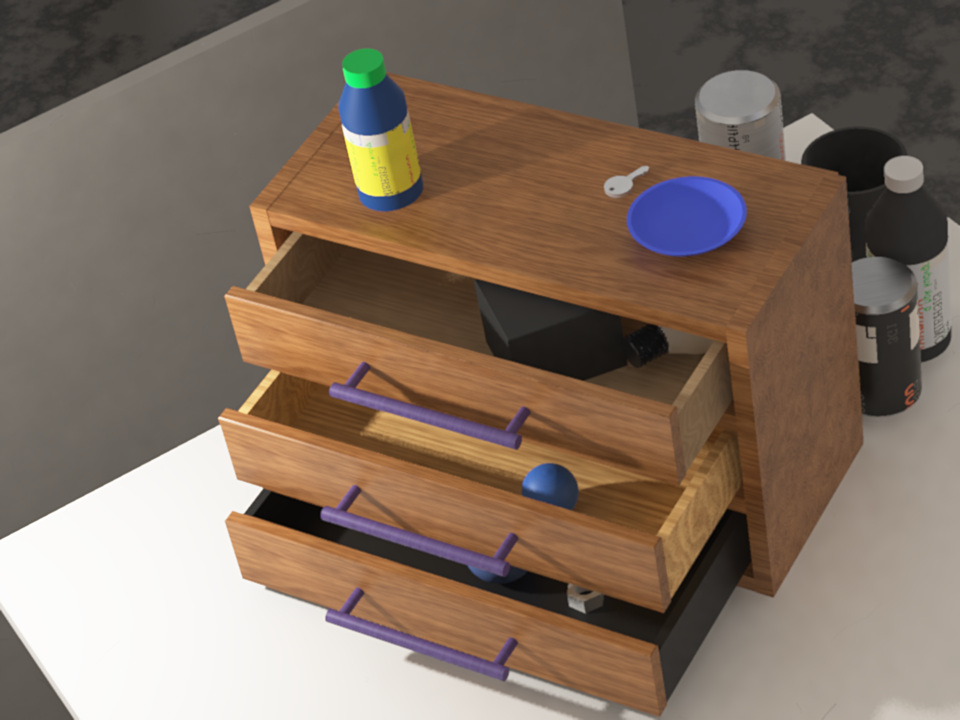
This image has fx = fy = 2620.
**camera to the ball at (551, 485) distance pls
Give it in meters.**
I'd say 1.91 metres.

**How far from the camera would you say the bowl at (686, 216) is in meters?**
About 1.90 metres.

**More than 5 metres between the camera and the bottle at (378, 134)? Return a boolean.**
false

